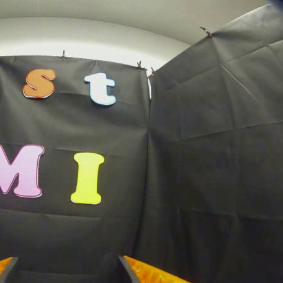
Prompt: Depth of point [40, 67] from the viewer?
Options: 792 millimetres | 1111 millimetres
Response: 1111 millimetres

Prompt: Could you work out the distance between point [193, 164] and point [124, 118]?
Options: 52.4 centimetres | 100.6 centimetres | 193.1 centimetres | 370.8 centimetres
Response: 52.4 centimetres

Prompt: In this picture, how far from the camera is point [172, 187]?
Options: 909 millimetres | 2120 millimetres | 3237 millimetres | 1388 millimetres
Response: 909 millimetres

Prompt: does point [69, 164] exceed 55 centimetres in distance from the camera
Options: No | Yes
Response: Yes

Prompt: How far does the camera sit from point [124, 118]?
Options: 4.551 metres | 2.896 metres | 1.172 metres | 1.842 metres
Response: 1.172 metres

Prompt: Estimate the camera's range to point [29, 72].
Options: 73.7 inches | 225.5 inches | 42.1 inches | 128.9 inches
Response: 42.1 inches

